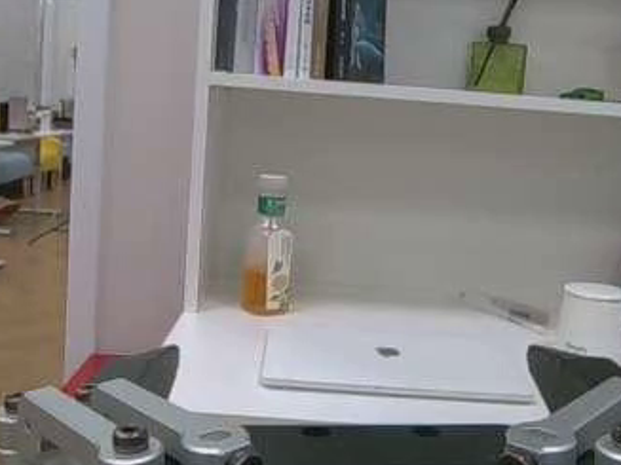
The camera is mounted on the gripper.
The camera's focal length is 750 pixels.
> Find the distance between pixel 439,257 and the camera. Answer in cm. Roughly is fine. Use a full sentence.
The z-distance from the camera to pixel 439,257 is 130 cm.
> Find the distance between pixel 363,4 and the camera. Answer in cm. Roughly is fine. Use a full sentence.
The z-distance from the camera to pixel 363,4 is 111 cm.
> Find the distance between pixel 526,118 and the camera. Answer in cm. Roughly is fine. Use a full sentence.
The z-distance from the camera to pixel 526,118 is 124 cm.
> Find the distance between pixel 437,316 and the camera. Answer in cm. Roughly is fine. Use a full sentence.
The z-distance from the camera to pixel 437,316 is 116 cm.
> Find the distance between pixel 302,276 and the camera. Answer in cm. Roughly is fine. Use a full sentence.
The z-distance from the camera to pixel 302,276 is 130 cm.
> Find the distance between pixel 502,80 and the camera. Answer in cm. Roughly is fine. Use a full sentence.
The z-distance from the camera to pixel 502,80 is 117 cm.
